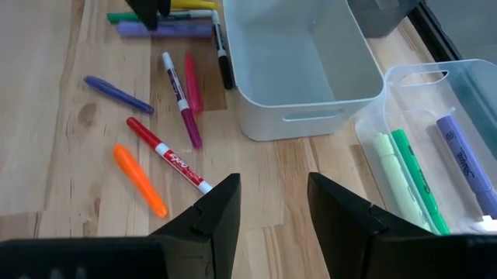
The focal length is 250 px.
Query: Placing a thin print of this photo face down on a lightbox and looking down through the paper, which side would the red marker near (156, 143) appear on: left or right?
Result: right
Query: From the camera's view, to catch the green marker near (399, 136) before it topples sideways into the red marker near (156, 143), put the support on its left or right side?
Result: left
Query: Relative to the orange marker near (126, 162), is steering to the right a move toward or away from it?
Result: away from
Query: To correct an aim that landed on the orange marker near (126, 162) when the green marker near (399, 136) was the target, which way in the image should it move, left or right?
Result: right
